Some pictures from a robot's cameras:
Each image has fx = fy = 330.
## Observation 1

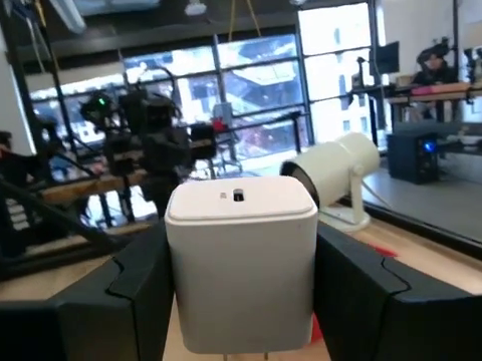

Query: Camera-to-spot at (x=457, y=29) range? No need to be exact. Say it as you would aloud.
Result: Eleven feet
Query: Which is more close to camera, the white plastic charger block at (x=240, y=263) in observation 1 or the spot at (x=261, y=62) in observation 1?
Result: The white plastic charger block at (x=240, y=263) in observation 1
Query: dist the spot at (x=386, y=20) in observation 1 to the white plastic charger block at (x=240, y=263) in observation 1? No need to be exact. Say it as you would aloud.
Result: Sixteen feet
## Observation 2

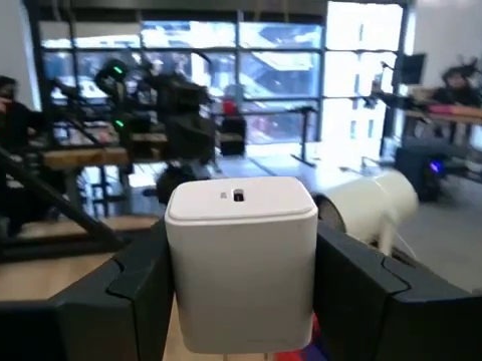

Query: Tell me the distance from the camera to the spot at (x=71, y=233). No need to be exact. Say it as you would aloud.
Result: Two feet
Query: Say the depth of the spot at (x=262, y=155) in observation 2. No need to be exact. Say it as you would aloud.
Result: Fifteen feet
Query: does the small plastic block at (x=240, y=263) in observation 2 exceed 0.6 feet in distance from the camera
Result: No
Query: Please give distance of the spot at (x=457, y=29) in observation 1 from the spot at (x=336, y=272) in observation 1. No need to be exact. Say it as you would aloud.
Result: Fourteen feet
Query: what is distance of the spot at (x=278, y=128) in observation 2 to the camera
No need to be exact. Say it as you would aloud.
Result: Fifteen feet
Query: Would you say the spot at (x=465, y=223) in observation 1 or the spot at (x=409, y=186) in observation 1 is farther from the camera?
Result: The spot at (x=409, y=186) in observation 1
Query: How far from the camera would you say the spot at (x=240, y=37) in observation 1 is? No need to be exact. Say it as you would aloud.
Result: Fourteen feet
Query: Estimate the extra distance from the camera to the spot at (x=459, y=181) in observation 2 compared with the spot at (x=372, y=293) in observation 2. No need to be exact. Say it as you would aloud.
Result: Eleven feet
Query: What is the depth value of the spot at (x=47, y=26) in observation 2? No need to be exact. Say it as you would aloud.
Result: Ten feet
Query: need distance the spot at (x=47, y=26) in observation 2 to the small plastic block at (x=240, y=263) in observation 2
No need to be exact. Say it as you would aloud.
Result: Thirteen feet
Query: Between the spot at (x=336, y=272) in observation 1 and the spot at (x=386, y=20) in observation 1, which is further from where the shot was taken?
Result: The spot at (x=386, y=20) in observation 1
